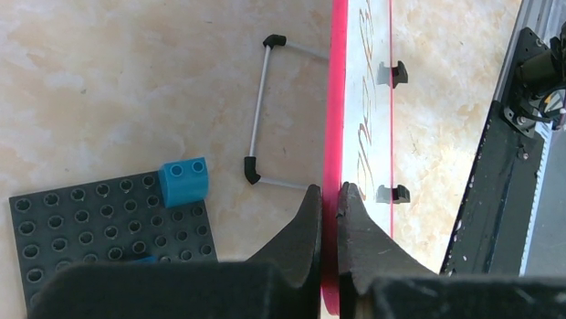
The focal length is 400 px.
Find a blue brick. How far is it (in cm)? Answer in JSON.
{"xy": [183, 175], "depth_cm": 29.8}
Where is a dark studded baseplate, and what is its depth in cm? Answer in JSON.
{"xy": [102, 220], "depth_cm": 29.0}
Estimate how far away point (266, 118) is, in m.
0.388
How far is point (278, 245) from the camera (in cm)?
9.0
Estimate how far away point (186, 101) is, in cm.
35.3
